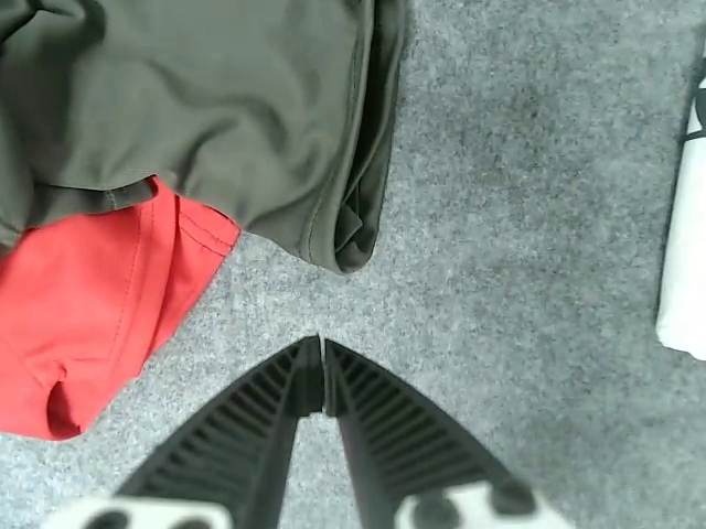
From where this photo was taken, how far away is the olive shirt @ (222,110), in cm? Somewhere near 21.7 cm.
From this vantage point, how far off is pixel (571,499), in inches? Maybe 10.3 in.
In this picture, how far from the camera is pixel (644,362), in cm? I'd estimate 25.1 cm.
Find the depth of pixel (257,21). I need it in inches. Close to 8.6 in.
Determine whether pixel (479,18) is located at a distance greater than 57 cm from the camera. No
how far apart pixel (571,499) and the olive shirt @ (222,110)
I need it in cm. I get 26.1 cm.
